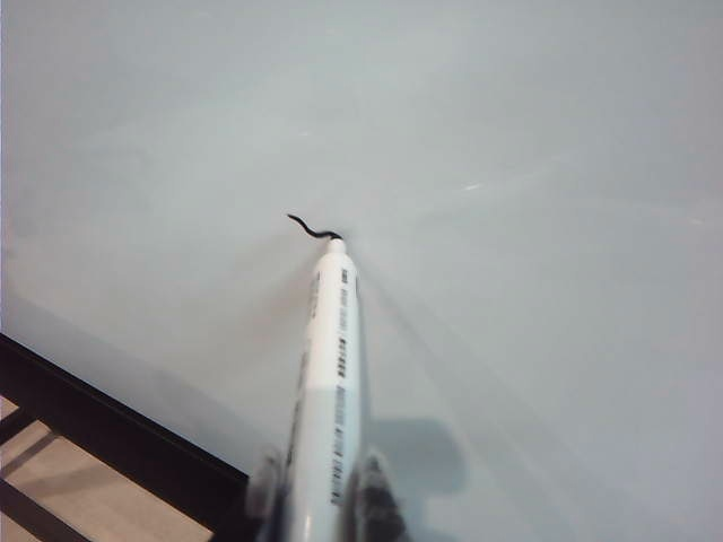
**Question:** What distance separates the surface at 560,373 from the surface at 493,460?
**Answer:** ~0.058 m

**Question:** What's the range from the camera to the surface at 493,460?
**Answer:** ~0.216 m

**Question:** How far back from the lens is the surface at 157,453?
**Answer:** ~0.357 m

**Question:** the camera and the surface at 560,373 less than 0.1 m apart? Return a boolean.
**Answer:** false

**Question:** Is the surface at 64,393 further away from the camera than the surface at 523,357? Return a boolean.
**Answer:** true

